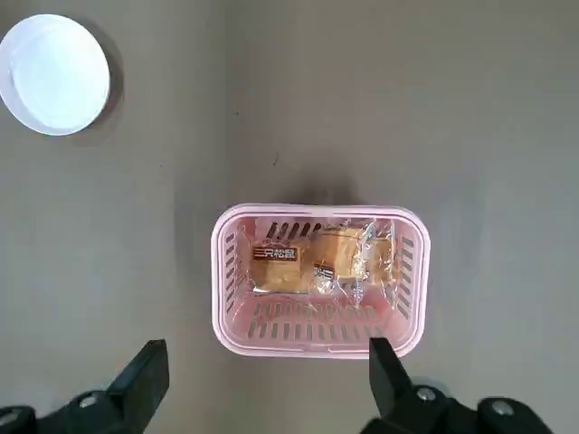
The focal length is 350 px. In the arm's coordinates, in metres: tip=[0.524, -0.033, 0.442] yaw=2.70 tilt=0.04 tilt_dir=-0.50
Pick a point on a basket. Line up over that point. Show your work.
Basket: pixel (317, 339)
Going straight down, the gripper lands at: (296, 221)
Error right in the image ≈ 0.031 m
Error up in the image ≈ -0.152 m
Image right, in the arm's axes = (cos(yaw), sin(yaw)) = (cos(2.70), sin(2.70)) = (-0.904, 0.427)
Image up, in the arm's axes = (-sin(yaw), cos(yaw)) = (-0.427, -0.904)
Move = error right × image right + error up × image up = 0.031 × (-0.904, 0.427) + (-0.152) × (-0.427, -0.904) = (0.037, 0.151) m
Goal = tip + move = (0.524, -0.033) + (0.037, 0.151) = (0.561, 0.118) m
Length of the move = √(0.037² + 0.151²) = 0.155 m
Lined up before the move (within 0.02 m)? 0.155 ≥ 0.02, so no
